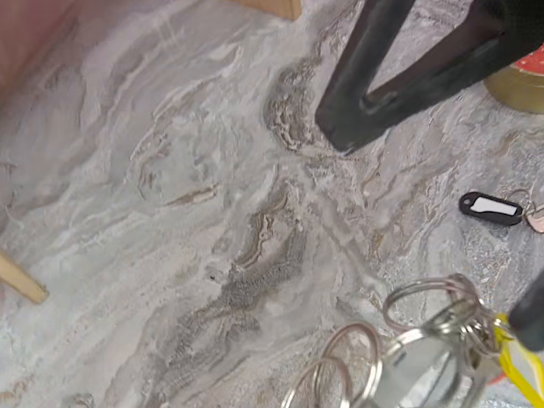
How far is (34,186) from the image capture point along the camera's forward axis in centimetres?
51.7

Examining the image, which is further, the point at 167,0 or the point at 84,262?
the point at 167,0

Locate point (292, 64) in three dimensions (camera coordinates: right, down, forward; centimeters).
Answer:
(2.2, -13.4, 53.1)

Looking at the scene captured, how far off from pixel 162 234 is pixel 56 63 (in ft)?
1.017

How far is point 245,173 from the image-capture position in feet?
1.518

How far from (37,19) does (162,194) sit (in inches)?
14.04

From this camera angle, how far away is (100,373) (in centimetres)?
38.1

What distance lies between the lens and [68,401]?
0.373 meters

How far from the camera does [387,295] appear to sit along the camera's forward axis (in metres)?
0.362

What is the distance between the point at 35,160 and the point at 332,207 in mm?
332

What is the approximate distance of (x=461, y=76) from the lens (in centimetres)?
14.0

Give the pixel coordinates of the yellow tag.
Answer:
[529,372]

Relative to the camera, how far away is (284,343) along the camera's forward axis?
0.361m

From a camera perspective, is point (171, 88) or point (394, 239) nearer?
point (394, 239)

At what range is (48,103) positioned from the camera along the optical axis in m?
0.587

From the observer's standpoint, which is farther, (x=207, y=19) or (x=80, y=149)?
(x=207, y=19)

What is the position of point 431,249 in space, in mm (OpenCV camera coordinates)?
(125, 34, 377)

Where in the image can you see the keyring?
(336, 375)

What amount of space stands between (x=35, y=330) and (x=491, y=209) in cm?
39.1
